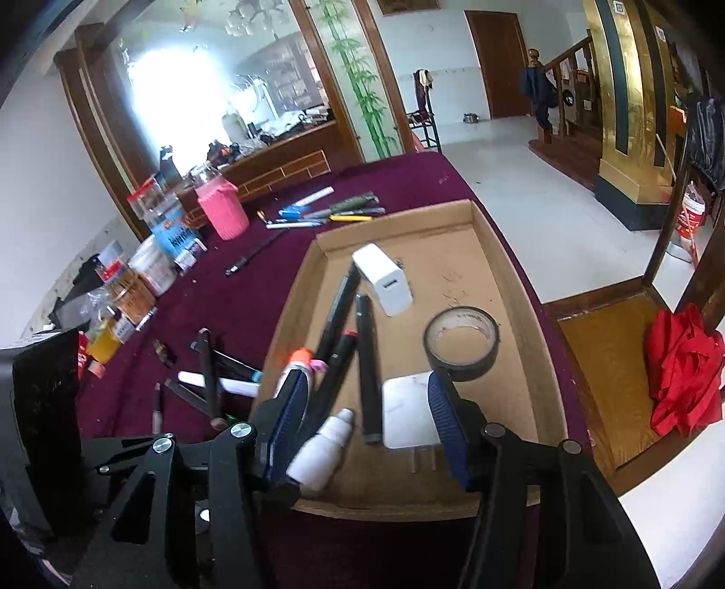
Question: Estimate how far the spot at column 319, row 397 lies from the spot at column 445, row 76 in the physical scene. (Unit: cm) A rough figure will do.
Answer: The actual distance between the spot at column 445, row 76 and the spot at column 319, row 397 is close to 476 cm.

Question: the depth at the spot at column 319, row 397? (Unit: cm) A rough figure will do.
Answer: Relative to the camera, the spot at column 319, row 397 sits at a depth of 21 cm.

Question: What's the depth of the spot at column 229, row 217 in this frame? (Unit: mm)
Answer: The z-distance from the camera to the spot at column 229, row 217 is 527 mm.

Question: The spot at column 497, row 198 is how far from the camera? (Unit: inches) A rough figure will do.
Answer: Seen from the camera, the spot at column 497, row 198 lies at a depth of 69 in.

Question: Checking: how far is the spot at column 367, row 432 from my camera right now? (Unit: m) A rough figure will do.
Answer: In this image, the depth of the spot at column 367, row 432 is roughly 0.17 m.

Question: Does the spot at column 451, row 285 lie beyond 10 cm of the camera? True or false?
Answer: True.

